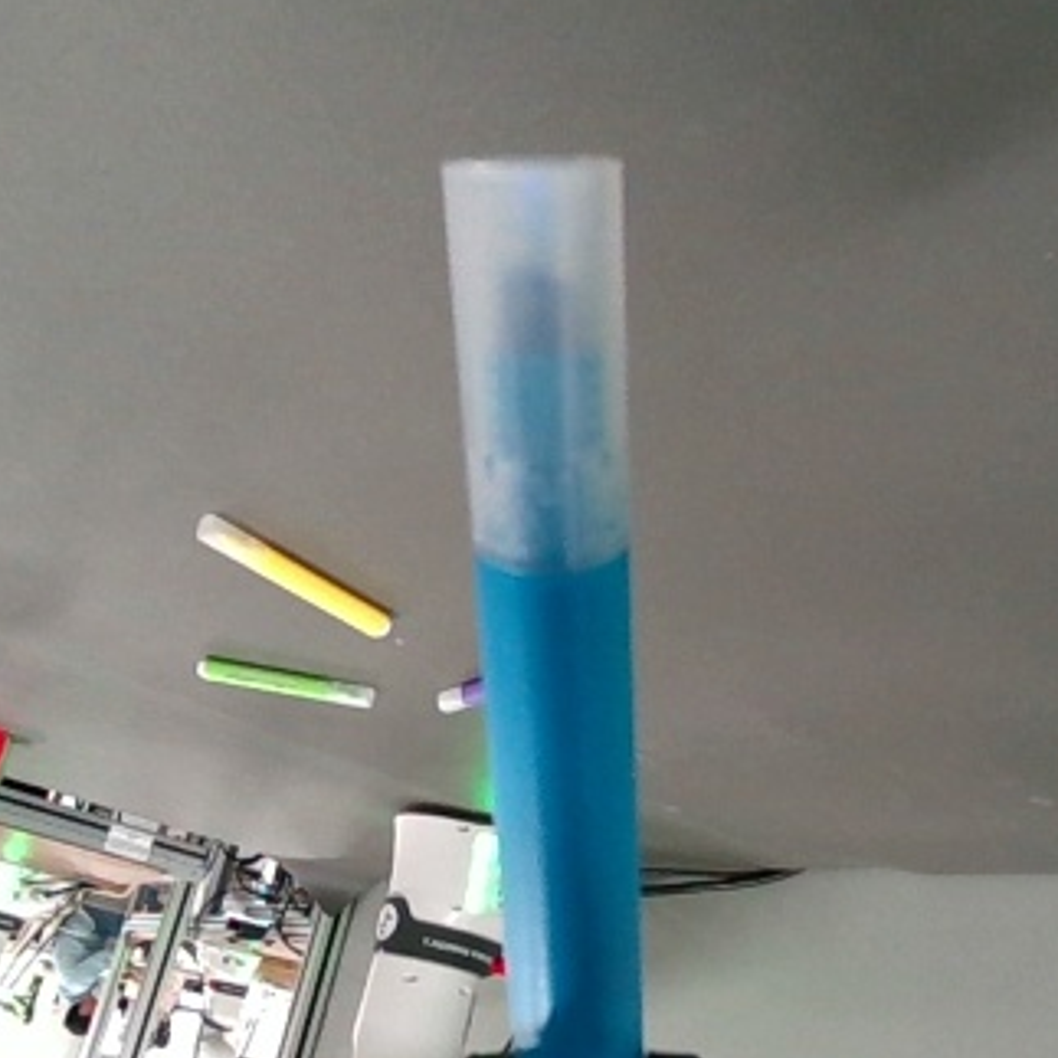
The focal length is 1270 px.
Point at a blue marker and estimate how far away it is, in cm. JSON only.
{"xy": [532, 221], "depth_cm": 10.7}
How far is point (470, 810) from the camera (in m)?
1.28
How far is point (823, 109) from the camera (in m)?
0.32
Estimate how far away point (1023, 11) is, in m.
0.28
